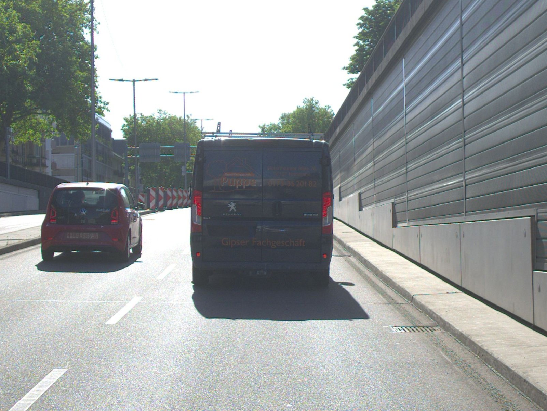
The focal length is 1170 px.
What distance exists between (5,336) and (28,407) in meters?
3.77

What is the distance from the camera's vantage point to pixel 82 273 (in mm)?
19196

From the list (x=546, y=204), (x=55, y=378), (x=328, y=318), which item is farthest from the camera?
(x=328, y=318)

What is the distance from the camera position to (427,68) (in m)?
19.2

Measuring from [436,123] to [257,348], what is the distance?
824 centimetres

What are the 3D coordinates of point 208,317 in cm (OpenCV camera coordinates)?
(-76, 129, 1361)

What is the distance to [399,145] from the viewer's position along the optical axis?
77.6 feet

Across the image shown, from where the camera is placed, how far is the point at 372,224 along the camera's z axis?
1164 inches

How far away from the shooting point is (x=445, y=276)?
1760cm

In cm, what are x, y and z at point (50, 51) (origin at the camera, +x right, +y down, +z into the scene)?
(-1470, -1006, 7735)

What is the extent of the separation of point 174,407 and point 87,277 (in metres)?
10.9

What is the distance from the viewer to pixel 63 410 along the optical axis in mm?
7925

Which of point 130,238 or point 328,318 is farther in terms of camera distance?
point 130,238

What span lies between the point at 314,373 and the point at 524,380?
184cm

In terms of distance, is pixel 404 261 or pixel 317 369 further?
pixel 404 261

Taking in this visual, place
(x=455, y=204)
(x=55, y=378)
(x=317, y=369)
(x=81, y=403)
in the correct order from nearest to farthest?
(x=81, y=403)
(x=55, y=378)
(x=317, y=369)
(x=455, y=204)

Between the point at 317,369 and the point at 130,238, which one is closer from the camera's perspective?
the point at 317,369

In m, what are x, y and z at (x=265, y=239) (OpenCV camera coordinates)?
(-0.11, 0.47, 16.08)

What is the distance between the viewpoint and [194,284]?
17.8 m

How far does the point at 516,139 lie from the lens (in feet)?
40.0

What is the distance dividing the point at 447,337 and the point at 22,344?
13.8ft

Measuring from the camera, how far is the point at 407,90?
72.8 ft

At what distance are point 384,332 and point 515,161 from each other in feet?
7.40
